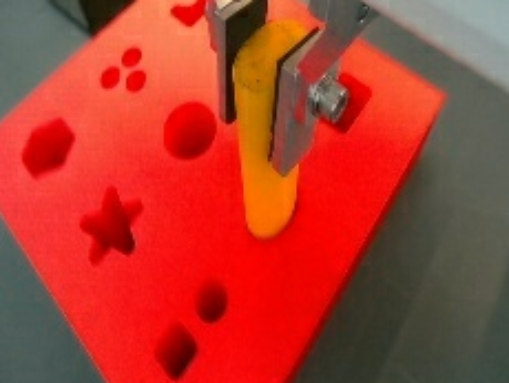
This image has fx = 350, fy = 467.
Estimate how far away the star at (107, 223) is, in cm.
19.3
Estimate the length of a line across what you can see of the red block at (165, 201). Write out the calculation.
Physical span ≈ 23.1 cm
Edge pixels: (11, 113), (333, 298)
Apparent span = √((333 − 11)² + (298 − 113)²) = 371 px
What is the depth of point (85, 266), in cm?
18.8
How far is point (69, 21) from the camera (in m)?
0.361
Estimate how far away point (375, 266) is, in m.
0.227
